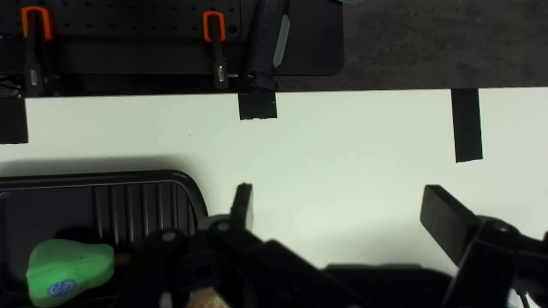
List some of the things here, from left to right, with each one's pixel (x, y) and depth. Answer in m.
- orange black clamp: [37, 24], 0.375 m
- green pear: [59, 270], 0.312 m
- black plastic tray: [118, 210], 0.379 m
- orange black clamp: [213, 22], 0.418 m

